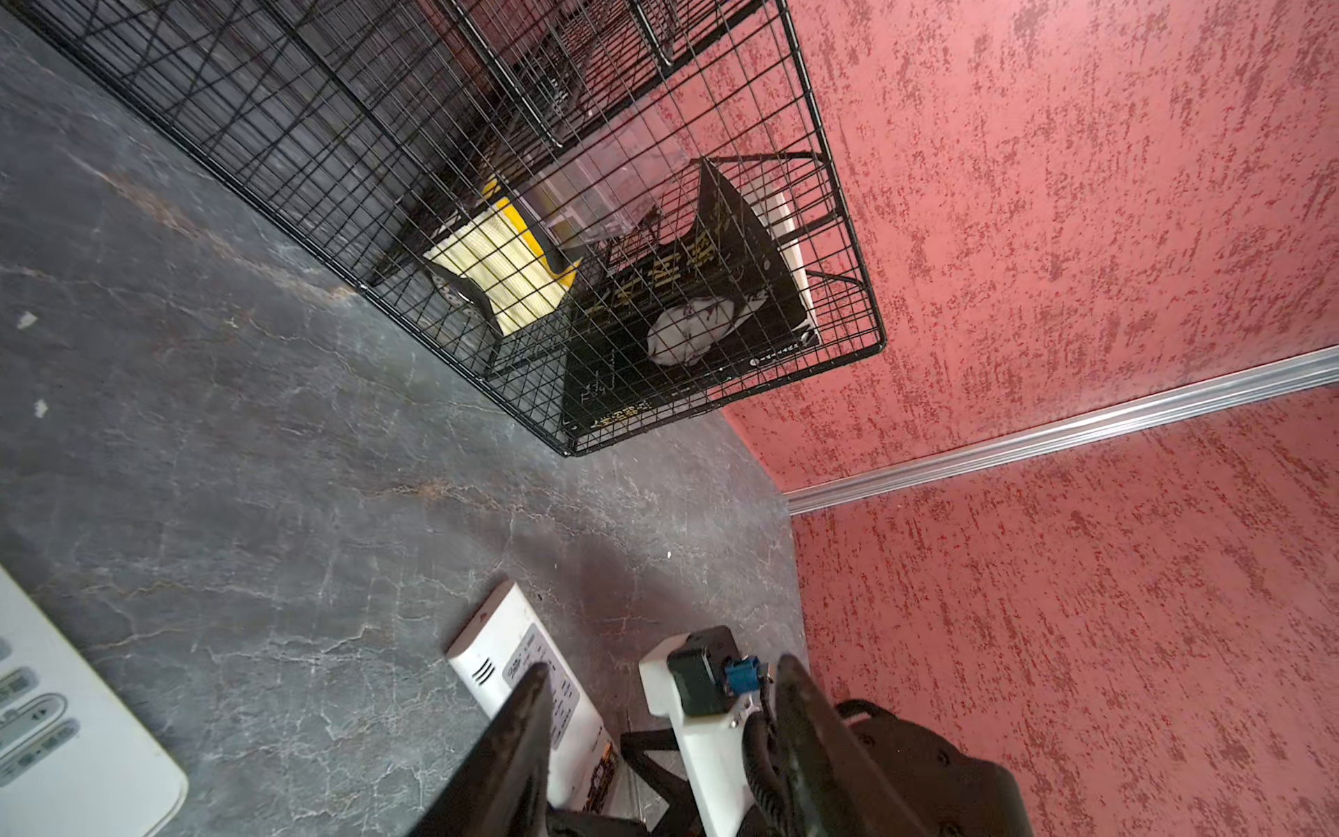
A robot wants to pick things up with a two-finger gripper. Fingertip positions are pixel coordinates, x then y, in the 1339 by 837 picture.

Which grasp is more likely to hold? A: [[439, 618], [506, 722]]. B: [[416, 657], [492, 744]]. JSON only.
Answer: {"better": "A", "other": "misses"}

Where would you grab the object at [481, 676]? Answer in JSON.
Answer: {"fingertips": [[476, 601], [522, 678]]}

